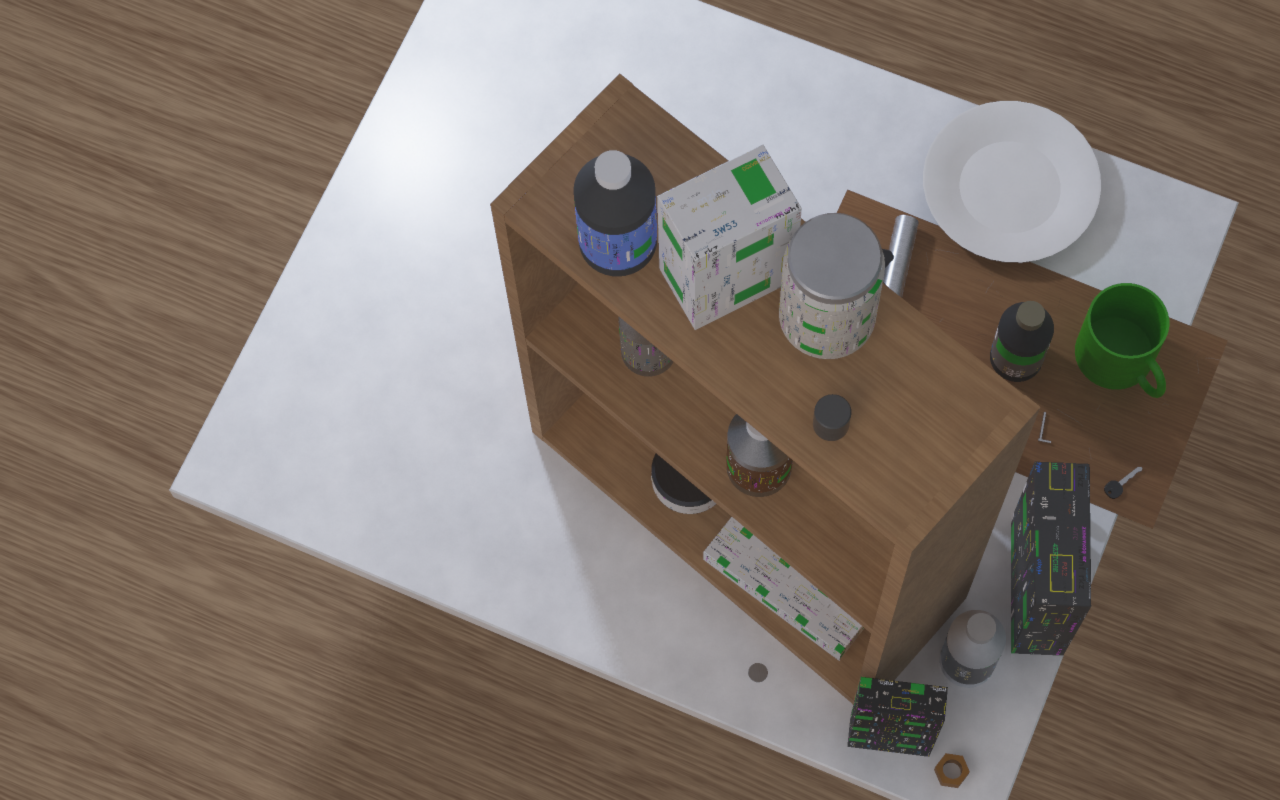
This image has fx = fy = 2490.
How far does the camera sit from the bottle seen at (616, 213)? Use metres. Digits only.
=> 2.09
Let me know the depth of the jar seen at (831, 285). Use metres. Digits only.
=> 2.04
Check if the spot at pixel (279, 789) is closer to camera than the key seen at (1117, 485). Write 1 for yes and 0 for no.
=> 0
